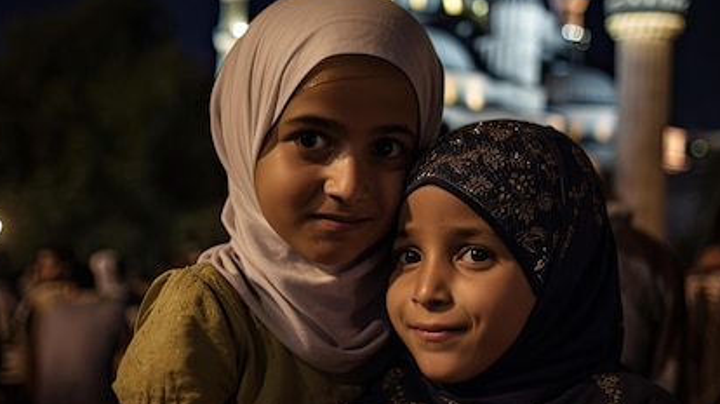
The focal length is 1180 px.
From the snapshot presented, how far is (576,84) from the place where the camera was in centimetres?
3877

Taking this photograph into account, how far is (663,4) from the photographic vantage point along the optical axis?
57.3 ft

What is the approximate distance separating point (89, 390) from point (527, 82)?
111ft

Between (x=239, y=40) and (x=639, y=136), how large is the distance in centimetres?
1704

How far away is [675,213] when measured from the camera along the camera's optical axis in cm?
2404

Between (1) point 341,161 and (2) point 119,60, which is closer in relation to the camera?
(1) point 341,161

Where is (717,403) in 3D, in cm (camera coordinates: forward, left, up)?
(327, -99, -56)

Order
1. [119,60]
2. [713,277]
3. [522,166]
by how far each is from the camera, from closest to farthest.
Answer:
[522,166] → [713,277] → [119,60]

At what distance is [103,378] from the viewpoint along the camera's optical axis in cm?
365

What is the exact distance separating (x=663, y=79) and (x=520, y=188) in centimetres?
1686

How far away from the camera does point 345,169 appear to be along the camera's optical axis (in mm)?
1449

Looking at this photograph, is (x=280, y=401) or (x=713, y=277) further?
(x=713, y=277)

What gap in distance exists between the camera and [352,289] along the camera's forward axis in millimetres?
1499

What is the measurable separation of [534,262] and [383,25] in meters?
0.36

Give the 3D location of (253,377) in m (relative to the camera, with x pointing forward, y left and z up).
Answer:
(1.46, 0.13, -0.22)

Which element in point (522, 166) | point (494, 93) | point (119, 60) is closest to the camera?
point (522, 166)

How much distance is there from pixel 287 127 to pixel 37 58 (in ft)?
50.9

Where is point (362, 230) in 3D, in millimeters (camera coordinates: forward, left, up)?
(1474, -3, -36)

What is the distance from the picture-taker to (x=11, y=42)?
16.4 meters

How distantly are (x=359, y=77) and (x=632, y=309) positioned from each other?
2150 millimetres

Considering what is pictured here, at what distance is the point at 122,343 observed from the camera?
377cm

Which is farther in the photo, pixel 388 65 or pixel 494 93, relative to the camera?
pixel 494 93

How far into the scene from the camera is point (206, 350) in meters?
1.43
